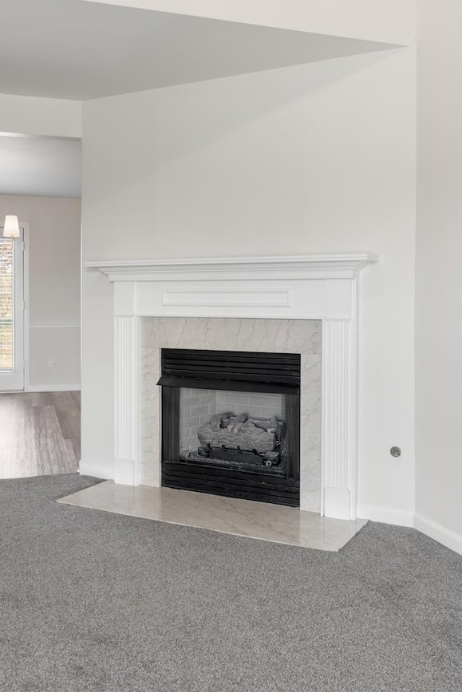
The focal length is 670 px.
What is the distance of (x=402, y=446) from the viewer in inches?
138

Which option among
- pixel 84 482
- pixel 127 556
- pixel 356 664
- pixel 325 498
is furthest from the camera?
pixel 84 482

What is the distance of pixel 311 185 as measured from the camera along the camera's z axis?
143 inches

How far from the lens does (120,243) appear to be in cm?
427

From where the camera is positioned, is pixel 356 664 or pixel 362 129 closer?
pixel 356 664

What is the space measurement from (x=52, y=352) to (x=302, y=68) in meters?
5.87

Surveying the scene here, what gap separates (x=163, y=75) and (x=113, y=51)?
439 mm

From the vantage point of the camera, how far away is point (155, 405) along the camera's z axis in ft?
13.7

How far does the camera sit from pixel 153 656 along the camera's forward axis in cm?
218

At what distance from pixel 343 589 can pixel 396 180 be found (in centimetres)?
199

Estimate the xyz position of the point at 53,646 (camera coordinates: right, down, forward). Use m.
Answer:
(-0.59, 1.00, 2.24)

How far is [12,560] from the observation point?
118 inches

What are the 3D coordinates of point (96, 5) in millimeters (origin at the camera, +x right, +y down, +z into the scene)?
(-580, -1463, 2893)

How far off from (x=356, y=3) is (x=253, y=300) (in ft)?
5.13

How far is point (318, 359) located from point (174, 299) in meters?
0.96

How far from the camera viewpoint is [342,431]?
357 centimetres

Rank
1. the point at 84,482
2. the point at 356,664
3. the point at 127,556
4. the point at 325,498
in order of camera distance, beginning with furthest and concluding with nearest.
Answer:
the point at 84,482
the point at 325,498
the point at 127,556
the point at 356,664

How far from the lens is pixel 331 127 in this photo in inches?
140

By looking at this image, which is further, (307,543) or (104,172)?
(104,172)

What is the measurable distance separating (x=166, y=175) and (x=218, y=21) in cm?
117

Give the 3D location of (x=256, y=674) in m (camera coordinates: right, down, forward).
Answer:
(0.08, 1.02, 2.09)

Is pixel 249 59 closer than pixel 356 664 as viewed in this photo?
No

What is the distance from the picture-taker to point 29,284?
847 centimetres
